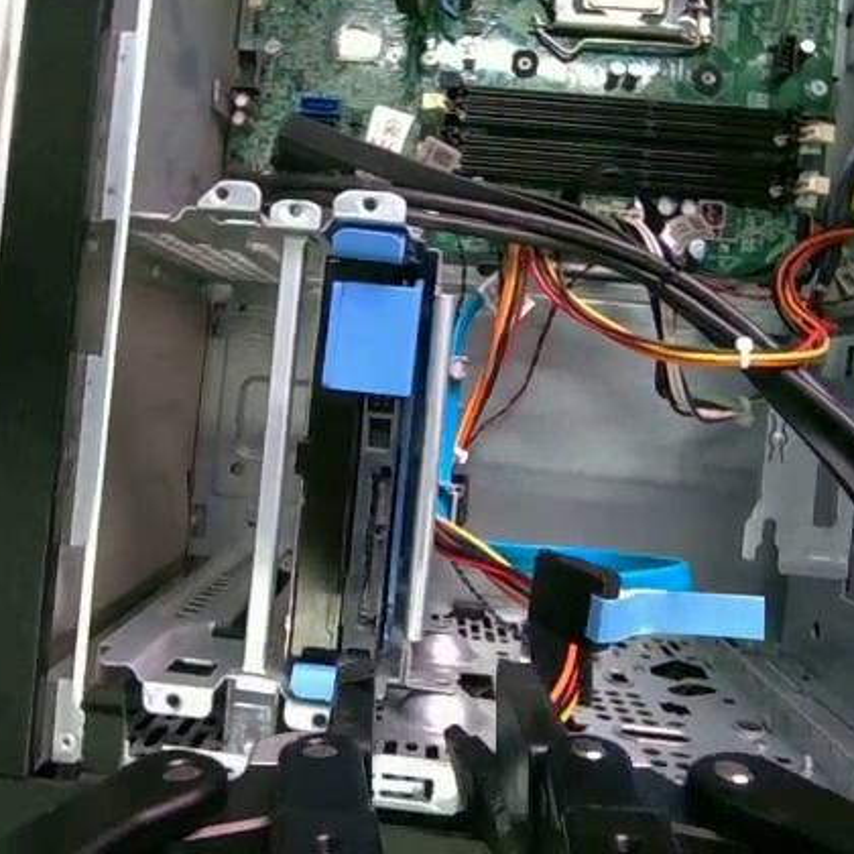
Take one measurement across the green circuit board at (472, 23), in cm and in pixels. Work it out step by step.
Physical size ≈ 24.7 cm
Edge pixels: (242, 23), (836, 23)
Size in pixels = 836 - 242 = 594 px
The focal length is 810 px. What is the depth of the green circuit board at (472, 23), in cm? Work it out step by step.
Distance = focal length × physical size / size in pixels = 810 × 24.7 / 594 = 33.7 cm
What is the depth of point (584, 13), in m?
0.328
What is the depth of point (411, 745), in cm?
19.3
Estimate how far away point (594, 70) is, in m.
0.332
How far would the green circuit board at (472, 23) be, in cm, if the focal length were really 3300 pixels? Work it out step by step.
Distance = focal length × physical size / size in pixels = 3300 × 24.7 / 594 = 137.2 cm
